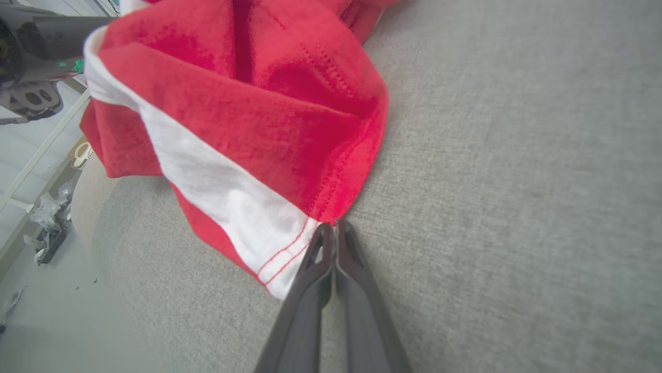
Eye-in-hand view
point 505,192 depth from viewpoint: 0.084 meters.
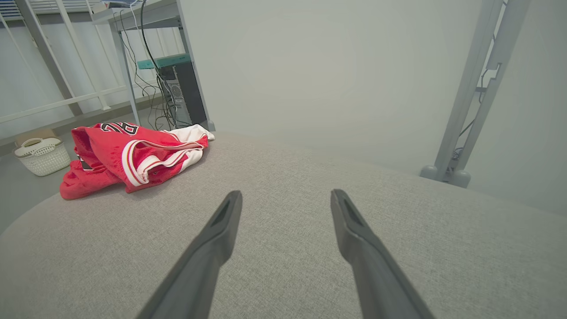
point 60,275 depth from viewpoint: 0.236 meters.
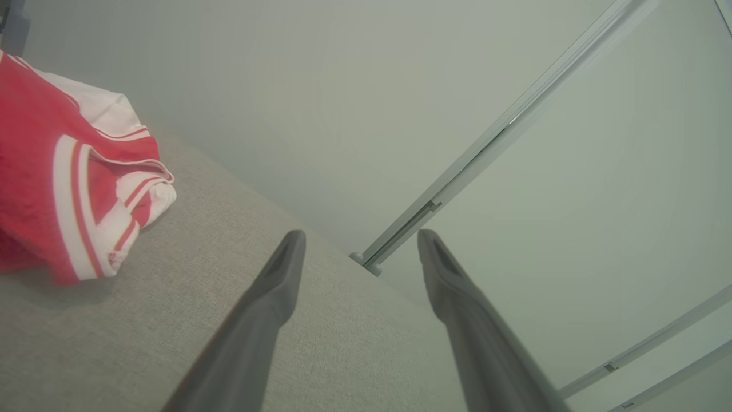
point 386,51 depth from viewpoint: 0.589 meters.
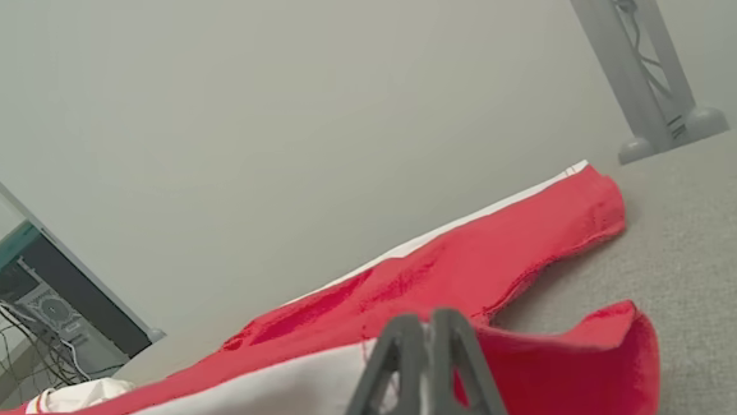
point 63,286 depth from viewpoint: 1.788 meters.
